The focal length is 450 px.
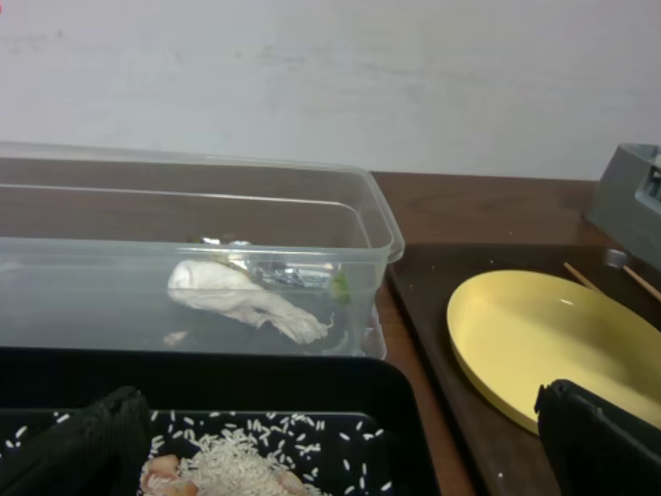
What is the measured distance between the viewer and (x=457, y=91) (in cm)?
59.8

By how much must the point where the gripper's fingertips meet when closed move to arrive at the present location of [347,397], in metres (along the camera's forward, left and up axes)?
(0.184, -0.010, -0.060)

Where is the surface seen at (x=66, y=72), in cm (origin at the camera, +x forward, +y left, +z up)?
(50.1, 29.3, 19.6)

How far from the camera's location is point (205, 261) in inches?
9.93

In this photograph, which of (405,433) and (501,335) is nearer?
(405,433)

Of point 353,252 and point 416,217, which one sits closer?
point 353,252

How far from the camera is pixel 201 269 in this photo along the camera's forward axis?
0.840ft

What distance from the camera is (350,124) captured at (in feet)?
1.950

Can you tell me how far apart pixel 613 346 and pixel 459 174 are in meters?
0.361

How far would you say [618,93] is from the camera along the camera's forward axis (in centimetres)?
64.4

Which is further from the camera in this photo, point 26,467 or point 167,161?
point 167,161

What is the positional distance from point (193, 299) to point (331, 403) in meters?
0.106

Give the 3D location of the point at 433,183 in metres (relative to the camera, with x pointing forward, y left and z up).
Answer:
(0.625, -0.144, 0.090)

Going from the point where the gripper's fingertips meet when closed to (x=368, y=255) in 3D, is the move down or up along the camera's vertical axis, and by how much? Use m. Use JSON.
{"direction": "up", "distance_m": 0.029}

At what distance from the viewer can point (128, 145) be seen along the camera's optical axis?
21.84 inches

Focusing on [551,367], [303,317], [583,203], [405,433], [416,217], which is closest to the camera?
[405,433]

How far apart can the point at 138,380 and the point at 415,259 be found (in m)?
0.276

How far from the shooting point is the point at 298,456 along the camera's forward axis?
0.255m

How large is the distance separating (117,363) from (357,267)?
0.485ft

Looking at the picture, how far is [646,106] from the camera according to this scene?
2.181 ft

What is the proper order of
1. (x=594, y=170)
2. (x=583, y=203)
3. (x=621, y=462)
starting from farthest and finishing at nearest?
1. (x=594, y=170)
2. (x=583, y=203)
3. (x=621, y=462)

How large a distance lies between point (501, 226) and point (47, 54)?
549 millimetres

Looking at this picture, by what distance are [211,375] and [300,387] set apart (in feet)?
0.177

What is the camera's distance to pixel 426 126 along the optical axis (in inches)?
24.25

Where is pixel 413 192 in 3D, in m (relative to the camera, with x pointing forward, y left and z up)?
(0.594, -0.111, 0.074)

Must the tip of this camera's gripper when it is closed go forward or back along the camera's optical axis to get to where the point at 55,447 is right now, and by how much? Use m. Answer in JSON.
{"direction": "back", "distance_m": 0.025}

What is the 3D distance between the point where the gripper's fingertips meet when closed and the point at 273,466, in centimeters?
17.9
